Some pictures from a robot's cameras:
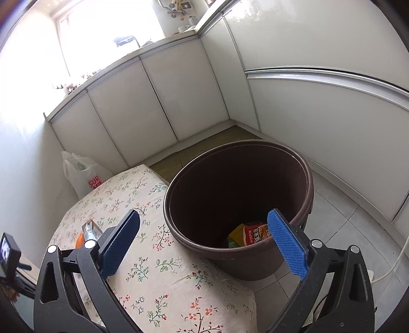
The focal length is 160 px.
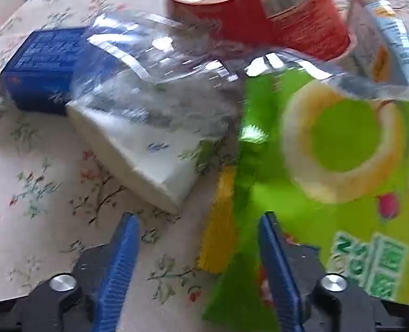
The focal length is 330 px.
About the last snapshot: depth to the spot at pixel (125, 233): 103 mm
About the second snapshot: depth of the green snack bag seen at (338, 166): 140 mm
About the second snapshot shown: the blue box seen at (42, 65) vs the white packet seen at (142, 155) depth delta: 44 mm
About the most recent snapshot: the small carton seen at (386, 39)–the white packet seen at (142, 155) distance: 180 mm
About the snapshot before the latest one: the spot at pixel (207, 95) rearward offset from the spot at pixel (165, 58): 191 mm
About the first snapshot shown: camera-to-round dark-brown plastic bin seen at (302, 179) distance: 226 mm
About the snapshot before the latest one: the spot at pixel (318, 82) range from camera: 295 mm
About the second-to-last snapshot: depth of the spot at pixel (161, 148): 1070 mm
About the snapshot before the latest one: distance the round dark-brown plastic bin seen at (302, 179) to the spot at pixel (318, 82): 297 mm
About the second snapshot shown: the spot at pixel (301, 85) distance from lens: 139 mm
